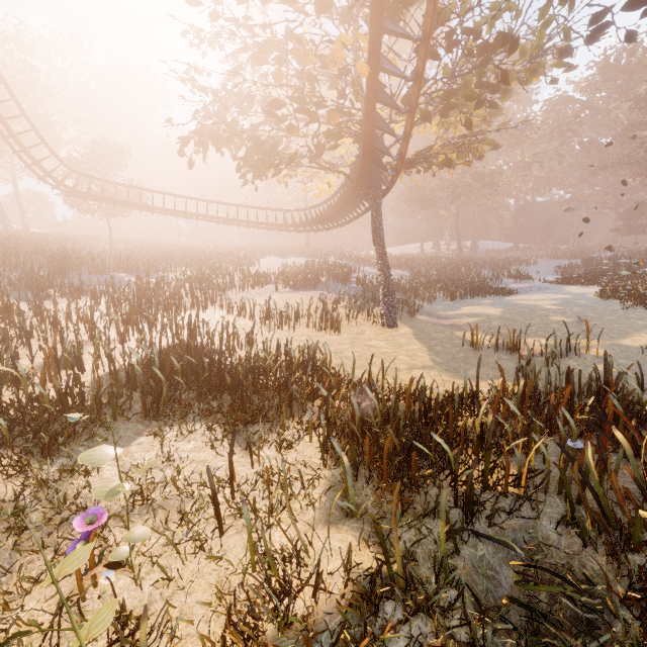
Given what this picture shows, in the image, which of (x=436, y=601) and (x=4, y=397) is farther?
(x=4, y=397)

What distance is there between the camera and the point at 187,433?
286 inches

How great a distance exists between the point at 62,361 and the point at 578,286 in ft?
103

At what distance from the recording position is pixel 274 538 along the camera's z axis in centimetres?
479

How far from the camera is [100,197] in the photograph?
85.2 feet

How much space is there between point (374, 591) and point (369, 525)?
1.20 m

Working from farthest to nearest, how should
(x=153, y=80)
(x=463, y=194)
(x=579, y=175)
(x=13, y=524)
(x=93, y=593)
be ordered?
(x=153, y=80) → (x=579, y=175) → (x=463, y=194) → (x=13, y=524) → (x=93, y=593)

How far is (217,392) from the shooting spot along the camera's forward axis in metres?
8.69

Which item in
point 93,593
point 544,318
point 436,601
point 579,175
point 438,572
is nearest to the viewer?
point 436,601

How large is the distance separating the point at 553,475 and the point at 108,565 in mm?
6934

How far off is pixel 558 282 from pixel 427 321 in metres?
17.3

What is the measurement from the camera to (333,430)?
7.13 metres

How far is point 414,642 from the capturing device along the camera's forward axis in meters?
2.87

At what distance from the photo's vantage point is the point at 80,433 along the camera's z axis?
6.82 meters

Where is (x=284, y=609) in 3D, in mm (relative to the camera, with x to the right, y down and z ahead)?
(-391, 2866, 3246)

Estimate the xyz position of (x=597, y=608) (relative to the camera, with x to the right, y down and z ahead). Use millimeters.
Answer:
(2897, 3003, 3414)

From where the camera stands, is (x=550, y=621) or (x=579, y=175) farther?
(x=579, y=175)

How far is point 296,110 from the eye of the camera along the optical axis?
10.3 metres

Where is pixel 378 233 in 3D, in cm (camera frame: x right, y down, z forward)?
(257, -422, 1509)

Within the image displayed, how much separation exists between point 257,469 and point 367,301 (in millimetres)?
14618

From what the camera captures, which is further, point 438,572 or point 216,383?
point 216,383

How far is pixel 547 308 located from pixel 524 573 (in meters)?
17.4

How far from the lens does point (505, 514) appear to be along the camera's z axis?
4.83m
